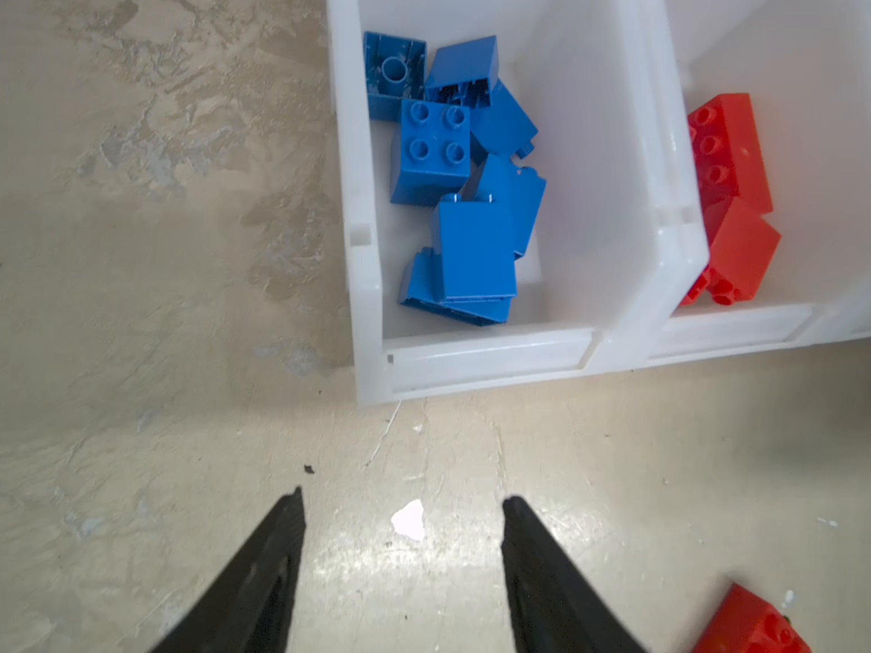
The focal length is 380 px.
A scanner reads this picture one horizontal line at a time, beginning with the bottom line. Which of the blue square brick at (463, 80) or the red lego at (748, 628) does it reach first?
the red lego
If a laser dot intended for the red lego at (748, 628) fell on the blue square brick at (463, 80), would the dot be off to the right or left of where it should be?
left
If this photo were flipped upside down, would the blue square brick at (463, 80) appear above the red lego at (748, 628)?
no
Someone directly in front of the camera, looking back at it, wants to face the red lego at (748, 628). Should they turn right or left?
left
